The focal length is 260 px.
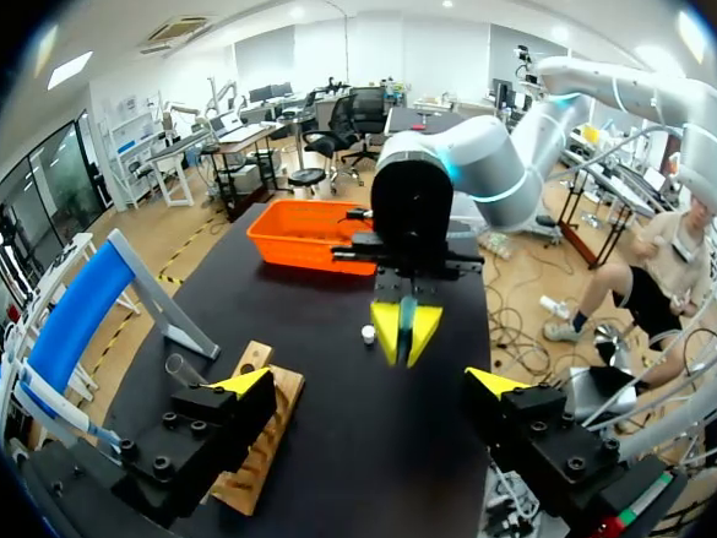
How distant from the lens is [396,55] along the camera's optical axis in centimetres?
349.8

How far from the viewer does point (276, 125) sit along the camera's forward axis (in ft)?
6.62

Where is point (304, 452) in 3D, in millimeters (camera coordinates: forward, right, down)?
(291, -78, 254)

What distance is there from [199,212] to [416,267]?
116.49 inches

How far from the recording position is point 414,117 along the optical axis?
75.81 inches

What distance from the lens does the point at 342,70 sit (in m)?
3.97

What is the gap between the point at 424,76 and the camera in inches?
144.40

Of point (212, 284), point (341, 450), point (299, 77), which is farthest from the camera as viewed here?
point (299, 77)

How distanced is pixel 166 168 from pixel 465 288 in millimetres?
4511

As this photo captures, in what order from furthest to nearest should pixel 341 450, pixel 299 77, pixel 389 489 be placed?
pixel 299 77, pixel 341 450, pixel 389 489

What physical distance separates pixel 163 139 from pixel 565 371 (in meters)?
5.66

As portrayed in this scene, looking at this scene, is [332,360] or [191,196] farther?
[191,196]

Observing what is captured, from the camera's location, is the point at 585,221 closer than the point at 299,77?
Yes

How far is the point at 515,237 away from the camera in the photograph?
6.162 ft

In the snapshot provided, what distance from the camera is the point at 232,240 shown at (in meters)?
0.66

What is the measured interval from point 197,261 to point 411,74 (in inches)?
178.52

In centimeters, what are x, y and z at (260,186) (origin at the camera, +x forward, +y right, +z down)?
(252.1, -103.6, -87.0)

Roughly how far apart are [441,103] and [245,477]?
3876 millimetres

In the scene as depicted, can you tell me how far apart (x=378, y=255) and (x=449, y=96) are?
3904 mm

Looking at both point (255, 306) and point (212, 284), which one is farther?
point (212, 284)

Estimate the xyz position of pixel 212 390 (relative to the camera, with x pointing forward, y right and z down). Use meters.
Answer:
(0.077, -0.054, 0.043)

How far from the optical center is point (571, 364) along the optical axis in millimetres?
1033

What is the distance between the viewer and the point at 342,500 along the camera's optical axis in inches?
9.38
